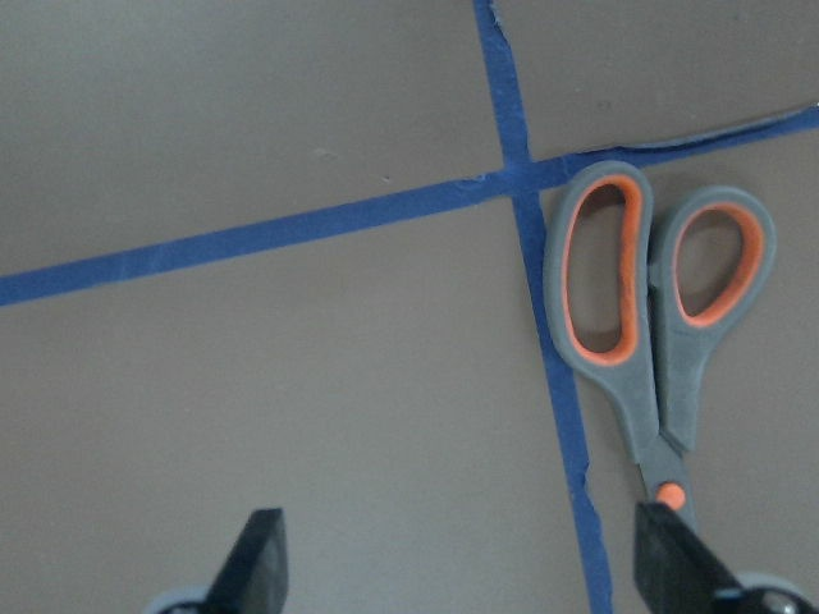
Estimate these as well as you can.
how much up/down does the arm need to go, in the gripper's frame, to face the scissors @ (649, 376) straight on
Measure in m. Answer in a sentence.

The gripper's vertical error to the scissors @ (649, 376), expressed in its own frame, is 0.030 metres up.

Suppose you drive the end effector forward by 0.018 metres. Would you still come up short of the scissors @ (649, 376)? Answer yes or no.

yes

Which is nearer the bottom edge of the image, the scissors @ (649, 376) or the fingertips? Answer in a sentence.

The fingertips are closer to the bottom edge than the scissors @ (649, 376).

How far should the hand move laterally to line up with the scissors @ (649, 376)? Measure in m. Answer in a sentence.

To be in line with the scissors @ (649, 376), the fingertips should slide 0.068 metres right.

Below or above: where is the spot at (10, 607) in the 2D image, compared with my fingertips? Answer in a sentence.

The spot at (10, 607) appears below the fingertips in the 2D image.

